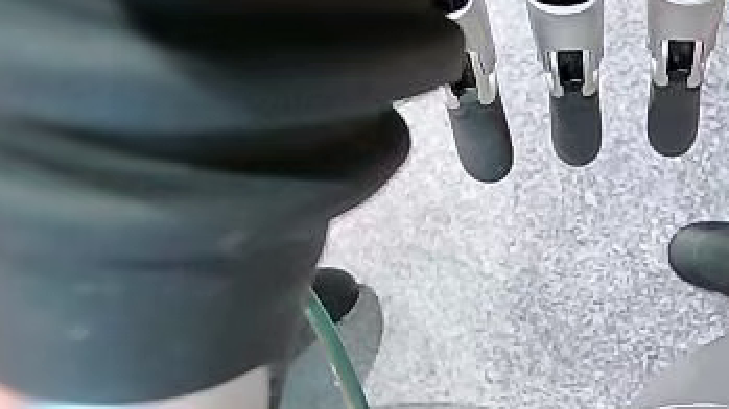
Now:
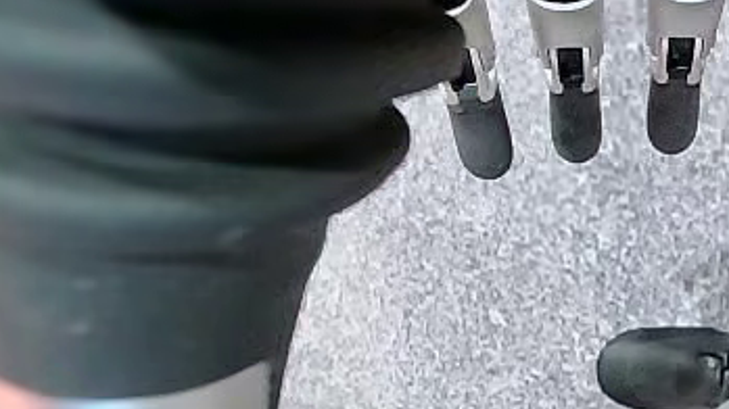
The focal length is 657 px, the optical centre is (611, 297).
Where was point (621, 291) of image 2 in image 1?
[698, 188]
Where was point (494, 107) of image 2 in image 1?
on the gripper
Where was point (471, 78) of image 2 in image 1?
on the gripper
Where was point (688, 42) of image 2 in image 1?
on the gripper
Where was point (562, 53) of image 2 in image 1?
on the gripper
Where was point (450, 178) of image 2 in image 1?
hidden
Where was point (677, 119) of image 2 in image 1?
on the gripper
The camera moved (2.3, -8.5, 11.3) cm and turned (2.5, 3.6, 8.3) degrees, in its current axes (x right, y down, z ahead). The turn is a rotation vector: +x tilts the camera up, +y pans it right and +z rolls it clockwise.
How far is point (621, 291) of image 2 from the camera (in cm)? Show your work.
In image 1: (698, 188)
Lens distortion: small
With the camera's turn undone = (698, 188) rotated by (-2.5, -3.6, -8.3) degrees = (642, 209)
Shift in y = 209 - 291 = -82 px
Pixels from centre = 209 - 297 = -88 px
Depth = (focal length × move down - pixels from centre × move ahead) / shift = (657 × (-8.5) - (-88) × 11.3) / (-82) = (-5584.5 - (-994.4)) / (-82) = -4590.1 / (-82) = 56.0 cm
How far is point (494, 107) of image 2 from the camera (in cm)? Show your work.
In image 1: it moves with the camera, so can't triangulate
Depth by eye ≈ 14.7 cm
